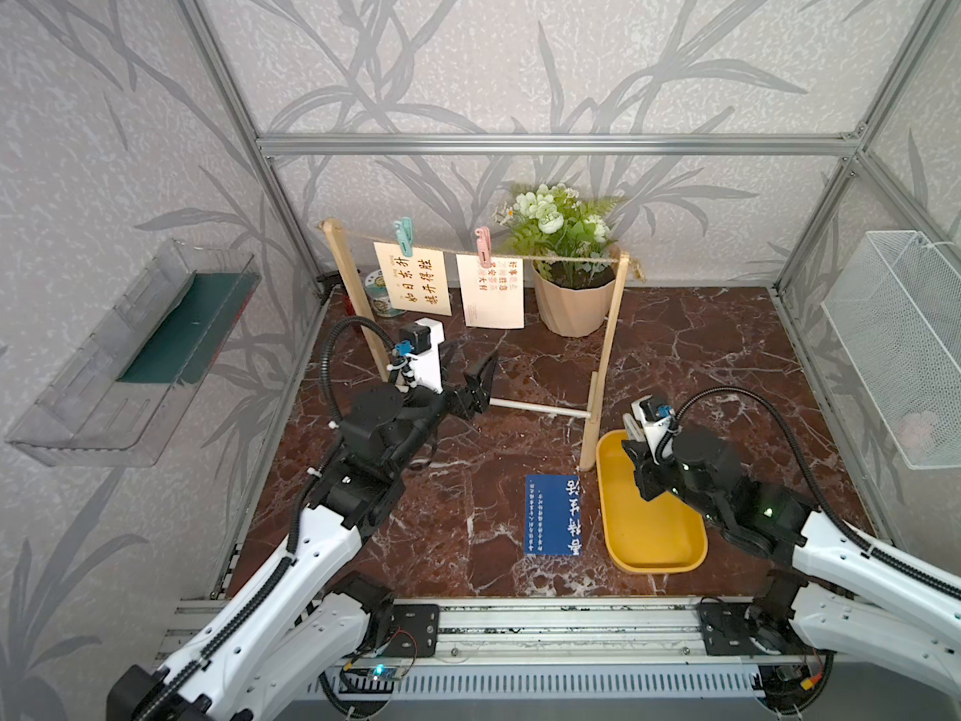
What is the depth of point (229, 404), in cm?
91.0
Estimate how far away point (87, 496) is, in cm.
62.5
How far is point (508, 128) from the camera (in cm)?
96.1
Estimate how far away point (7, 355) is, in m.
0.526
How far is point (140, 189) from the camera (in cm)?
70.4
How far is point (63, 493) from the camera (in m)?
0.592
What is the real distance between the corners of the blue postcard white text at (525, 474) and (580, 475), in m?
0.102
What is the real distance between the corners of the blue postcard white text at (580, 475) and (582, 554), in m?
0.136
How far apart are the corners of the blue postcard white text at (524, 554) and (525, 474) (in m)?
0.136
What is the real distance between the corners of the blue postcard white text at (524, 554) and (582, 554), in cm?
9.9
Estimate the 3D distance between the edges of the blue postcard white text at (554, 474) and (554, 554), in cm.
13.8
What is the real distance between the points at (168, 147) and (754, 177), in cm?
109.0
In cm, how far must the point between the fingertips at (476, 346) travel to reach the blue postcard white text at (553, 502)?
36.0
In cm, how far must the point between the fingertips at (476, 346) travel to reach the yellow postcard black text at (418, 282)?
13.7
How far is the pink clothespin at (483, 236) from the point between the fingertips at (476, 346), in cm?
16.3
